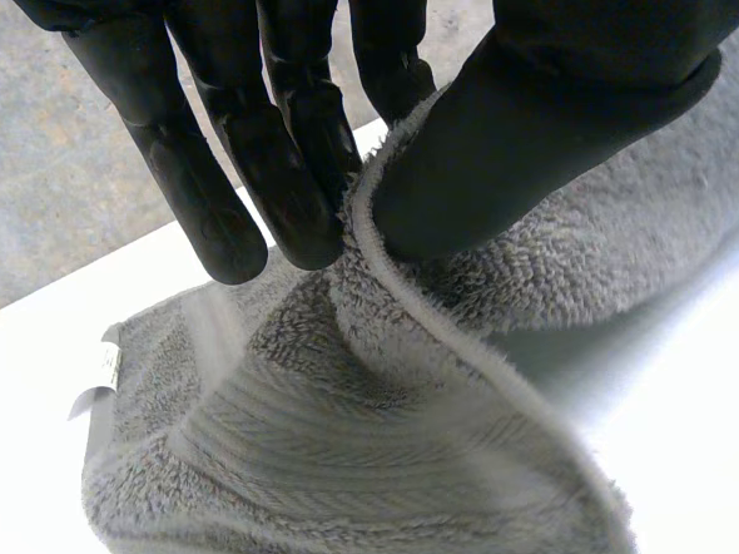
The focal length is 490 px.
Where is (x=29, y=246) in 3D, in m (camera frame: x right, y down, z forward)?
(-0.400, -0.036, 0.572)

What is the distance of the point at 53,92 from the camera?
533 millimetres

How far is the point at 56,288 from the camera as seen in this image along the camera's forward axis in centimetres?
57.0

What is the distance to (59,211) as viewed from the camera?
0.57 meters

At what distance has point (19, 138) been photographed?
0.53 metres

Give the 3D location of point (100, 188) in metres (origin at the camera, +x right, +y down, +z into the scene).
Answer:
(-0.322, -0.106, 0.583)

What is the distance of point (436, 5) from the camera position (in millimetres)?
683

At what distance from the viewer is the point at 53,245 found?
582 mm

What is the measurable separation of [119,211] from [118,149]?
7.4 centimetres

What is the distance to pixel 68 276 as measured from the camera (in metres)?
0.59

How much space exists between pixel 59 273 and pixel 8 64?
235 millimetres

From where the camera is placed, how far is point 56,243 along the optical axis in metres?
0.58

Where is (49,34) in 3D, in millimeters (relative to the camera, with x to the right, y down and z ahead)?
(-340, -258, 515)

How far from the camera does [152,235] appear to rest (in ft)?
2.00
